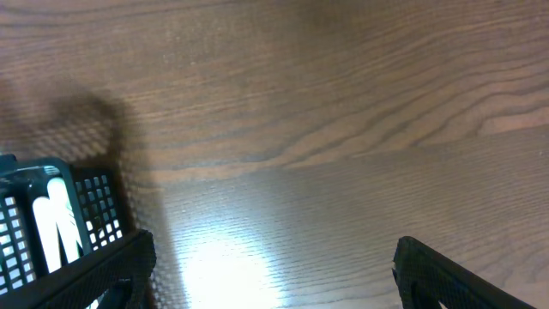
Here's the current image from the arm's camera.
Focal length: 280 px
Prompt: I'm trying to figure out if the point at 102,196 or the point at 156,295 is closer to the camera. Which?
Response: The nearer to the camera, of the point at 102,196 and the point at 156,295, is the point at 102,196.

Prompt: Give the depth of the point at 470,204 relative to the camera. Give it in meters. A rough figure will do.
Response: The depth of the point at 470,204 is 0.32 m.

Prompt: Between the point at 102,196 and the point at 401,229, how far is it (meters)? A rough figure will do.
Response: Between the point at 401,229 and the point at 102,196, the distance is 0.33 m.

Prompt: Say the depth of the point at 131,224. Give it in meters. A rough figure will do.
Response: The distance from the camera to the point at 131,224 is 0.32 m.

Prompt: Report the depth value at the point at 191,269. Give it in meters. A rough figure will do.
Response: In camera coordinates, the point at 191,269 has a depth of 0.32 m.

